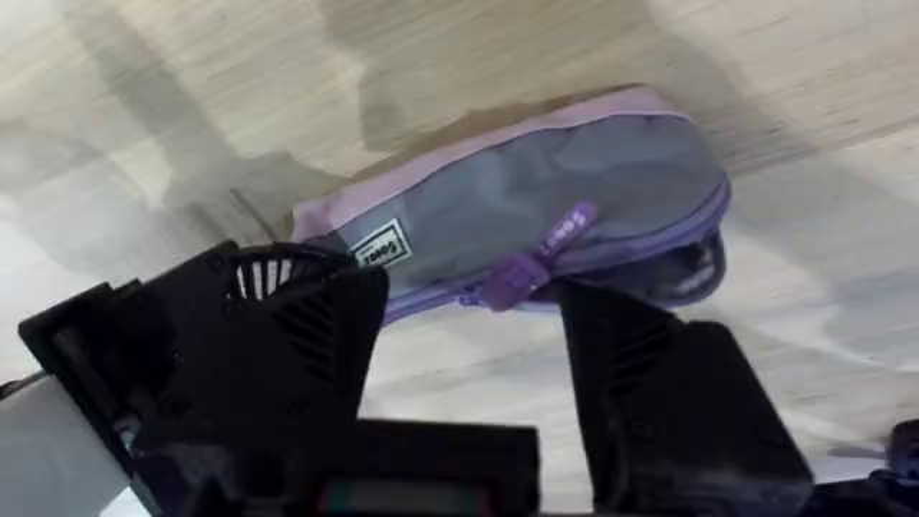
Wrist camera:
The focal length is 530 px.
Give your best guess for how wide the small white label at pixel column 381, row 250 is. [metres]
approximately 0.019 m
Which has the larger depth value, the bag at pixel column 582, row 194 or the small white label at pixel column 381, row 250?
the small white label
